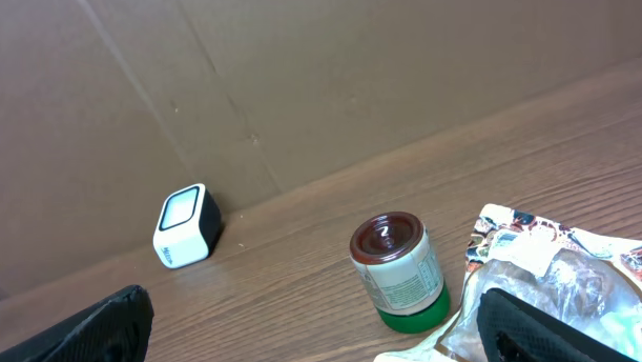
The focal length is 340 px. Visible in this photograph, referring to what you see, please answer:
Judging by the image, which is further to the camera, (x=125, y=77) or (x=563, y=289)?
(x=125, y=77)

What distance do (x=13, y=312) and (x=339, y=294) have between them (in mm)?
776

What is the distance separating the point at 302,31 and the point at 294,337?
432mm

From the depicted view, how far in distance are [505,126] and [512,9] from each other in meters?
0.17

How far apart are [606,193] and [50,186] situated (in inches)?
35.14

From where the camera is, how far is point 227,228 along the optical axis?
0.61 m

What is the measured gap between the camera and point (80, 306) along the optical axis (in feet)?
1.95

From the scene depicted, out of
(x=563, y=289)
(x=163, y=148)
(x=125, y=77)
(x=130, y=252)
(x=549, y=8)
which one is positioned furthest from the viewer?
(x=130, y=252)

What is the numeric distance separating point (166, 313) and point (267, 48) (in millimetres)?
419

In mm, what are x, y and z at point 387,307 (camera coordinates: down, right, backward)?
(100, 52, -272)

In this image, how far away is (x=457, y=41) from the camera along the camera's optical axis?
52.5 cm

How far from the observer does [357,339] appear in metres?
0.30

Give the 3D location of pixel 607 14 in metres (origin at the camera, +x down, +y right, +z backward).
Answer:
(-0.245, 0.421, -0.500)

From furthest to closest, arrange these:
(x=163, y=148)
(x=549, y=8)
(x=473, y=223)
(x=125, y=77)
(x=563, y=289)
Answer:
1. (x=163, y=148)
2. (x=125, y=77)
3. (x=549, y=8)
4. (x=473, y=223)
5. (x=563, y=289)

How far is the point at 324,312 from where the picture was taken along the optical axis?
1.138 ft

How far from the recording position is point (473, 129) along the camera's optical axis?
54.3cm

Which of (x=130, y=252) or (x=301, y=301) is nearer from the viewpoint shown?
(x=301, y=301)

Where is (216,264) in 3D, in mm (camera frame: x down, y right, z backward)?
(128, -160, -522)

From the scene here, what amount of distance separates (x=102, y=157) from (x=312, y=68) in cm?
43.6

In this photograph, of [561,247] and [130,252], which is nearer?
[561,247]

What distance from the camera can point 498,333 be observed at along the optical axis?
8.6 cm

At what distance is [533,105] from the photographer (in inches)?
20.77

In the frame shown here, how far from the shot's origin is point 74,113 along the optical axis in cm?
60.5
